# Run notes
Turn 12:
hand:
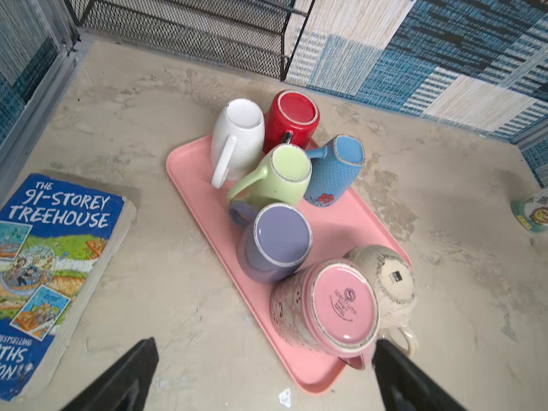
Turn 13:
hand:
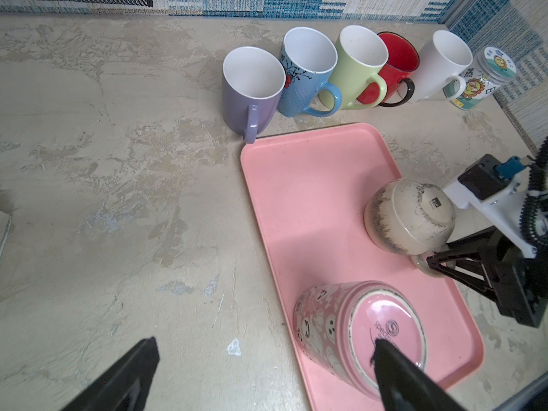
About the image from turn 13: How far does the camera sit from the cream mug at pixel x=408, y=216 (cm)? Depth: 30.2 centimetres.
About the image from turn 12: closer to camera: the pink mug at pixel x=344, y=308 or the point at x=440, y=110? The pink mug at pixel x=344, y=308 is in front.
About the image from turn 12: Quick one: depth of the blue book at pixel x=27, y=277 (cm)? It's 23.3 centimetres away.
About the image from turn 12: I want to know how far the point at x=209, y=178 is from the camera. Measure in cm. Depth: 37.1 centimetres.
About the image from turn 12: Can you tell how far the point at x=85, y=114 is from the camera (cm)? It's 35.4 centimetres away.
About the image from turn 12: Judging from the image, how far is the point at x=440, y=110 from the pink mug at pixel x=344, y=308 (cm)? roughly 65.1 centimetres
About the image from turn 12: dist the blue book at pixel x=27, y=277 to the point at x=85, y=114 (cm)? About 24.5 centimetres apart.
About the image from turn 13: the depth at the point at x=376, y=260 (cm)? I'd say 35.4 centimetres.
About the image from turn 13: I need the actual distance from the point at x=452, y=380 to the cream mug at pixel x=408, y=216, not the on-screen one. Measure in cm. Around 21.3 centimetres.
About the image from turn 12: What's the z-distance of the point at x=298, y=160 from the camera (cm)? The point at x=298, y=160 sits about 30.2 centimetres away.
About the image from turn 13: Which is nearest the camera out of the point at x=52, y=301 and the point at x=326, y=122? The nearer one is the point at x=52, y=301.
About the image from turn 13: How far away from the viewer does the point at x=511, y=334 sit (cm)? 37.3 centimetres.
